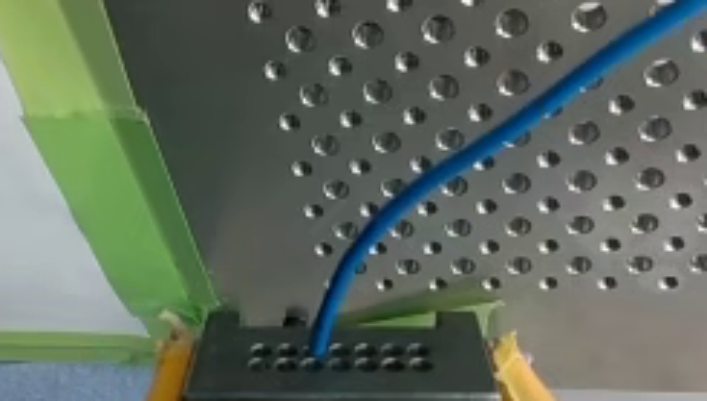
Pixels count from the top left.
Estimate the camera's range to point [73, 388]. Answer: About 43.3 cm
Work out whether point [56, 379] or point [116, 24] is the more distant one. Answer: Point [56, 379]
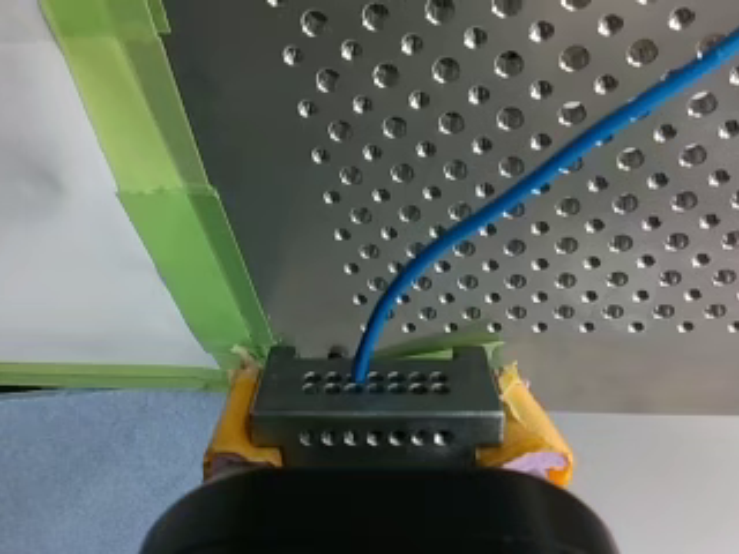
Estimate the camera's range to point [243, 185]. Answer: About 28.5 cm
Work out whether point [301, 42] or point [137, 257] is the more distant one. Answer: Point [137, 257]
